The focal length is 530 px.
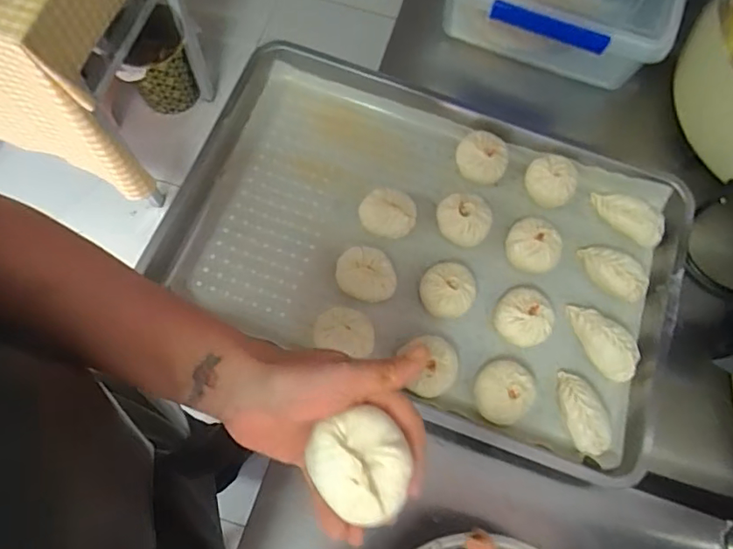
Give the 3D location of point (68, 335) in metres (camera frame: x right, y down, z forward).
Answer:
(-0.178, 0.036, 0.314)

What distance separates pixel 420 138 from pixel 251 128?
0.226 metres

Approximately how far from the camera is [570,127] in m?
0.798

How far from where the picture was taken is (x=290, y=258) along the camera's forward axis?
2.122 ft

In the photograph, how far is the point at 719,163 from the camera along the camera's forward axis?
665 mm

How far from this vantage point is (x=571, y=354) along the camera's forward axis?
2.045ft

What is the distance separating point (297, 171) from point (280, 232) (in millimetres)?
88

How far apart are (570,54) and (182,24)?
1.096 metres

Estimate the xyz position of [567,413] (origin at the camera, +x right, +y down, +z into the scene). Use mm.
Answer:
(217, 150, 568)

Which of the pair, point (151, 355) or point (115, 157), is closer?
point (151, 355)

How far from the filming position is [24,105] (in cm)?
104.5

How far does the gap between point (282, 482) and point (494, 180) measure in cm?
44.2

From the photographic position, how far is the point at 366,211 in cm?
62.6

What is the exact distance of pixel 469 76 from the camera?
0.796 m

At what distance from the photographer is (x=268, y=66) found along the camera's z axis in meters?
0.702

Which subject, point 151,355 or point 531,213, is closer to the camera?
point 151,355

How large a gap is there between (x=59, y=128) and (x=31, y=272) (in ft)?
3.014

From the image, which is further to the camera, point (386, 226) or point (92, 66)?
point (92, 66)

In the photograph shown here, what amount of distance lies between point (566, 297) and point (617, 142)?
0.932 ft

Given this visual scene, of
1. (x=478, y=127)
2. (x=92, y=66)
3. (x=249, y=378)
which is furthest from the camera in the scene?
(x=92, y=66)

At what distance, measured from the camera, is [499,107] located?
0.821 m

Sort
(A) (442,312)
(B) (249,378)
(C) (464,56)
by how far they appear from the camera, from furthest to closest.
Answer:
(C) (464,56)
(A) (442,312)
(B) (249,378)

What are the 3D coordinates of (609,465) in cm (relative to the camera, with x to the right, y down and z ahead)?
(26.1, 20.6, 56.6)
